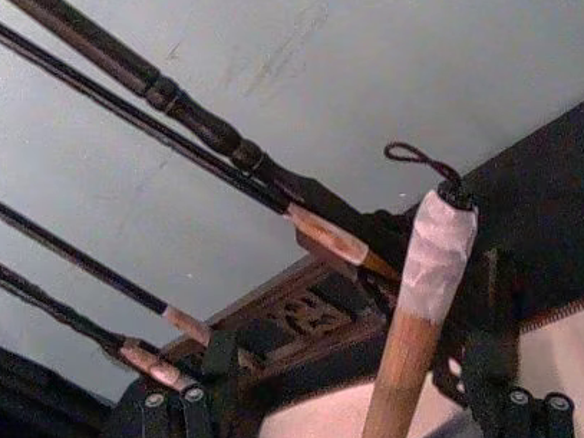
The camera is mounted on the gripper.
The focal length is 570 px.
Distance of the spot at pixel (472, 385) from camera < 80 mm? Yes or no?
No
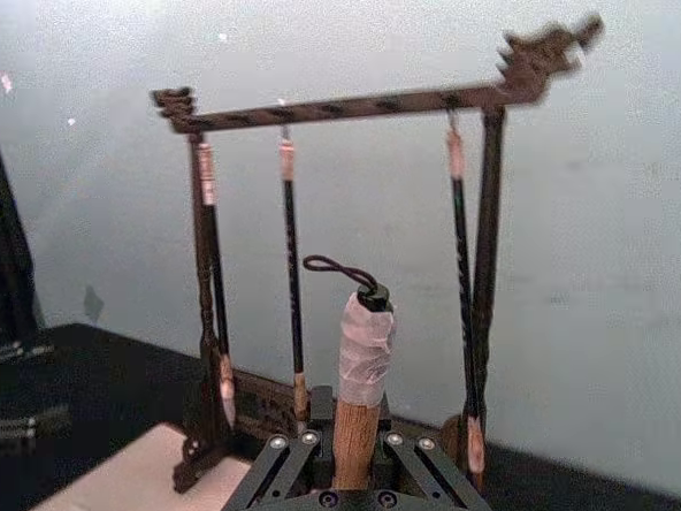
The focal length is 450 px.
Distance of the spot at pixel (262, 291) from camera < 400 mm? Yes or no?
No
